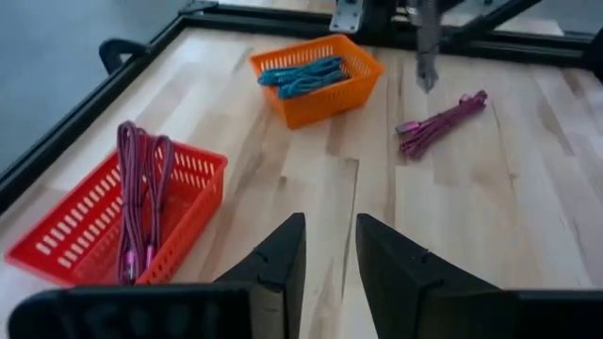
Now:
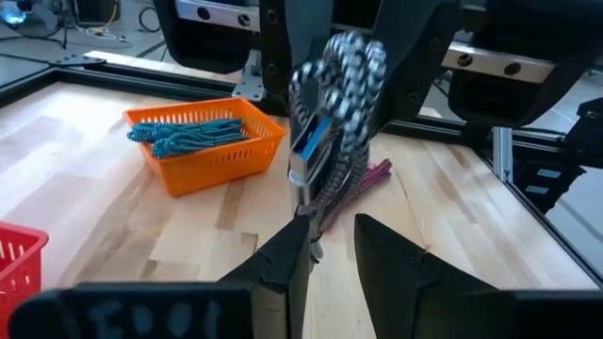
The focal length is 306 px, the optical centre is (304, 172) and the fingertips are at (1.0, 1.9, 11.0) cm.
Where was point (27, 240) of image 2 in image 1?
[216, 161]
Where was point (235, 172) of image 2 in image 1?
[339, 107]
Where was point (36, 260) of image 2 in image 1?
[221, 175]
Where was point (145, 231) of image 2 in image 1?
[274, 155]
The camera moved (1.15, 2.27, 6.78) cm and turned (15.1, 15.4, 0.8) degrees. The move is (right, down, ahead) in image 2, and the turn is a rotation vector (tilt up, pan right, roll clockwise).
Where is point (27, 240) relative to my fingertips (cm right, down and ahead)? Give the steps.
Same point in image 1: (216, 161)
Lens distortion: small
Without the rotation = (216, 161) rotated by (-15.1, -15.4, -0.8) degrees = (113, 249)
Disparity in x = 113 − 27 = 86 px
Pixels from centre = 113 − 304 = -191 px
Depth = (focal length × move right − pixels from centre × move ahead) / disparity = (306 × 1.15 − (-191) × 6.78) / 86 = (351.9 − (-1294.98)) / 86 = 1646.88 / 86 = 19.1 cm
Right of the camera ≈ -17.5 cm
Down from the camera ≈ 4.3 cm
From the fingertips = (right, down, depth) − fingertips = (-17.5, 4.3, 19.1) − (1.0, 1.9, 11.0) = (-18.5, 2.4, 8.1) cm
Between the fingers? no
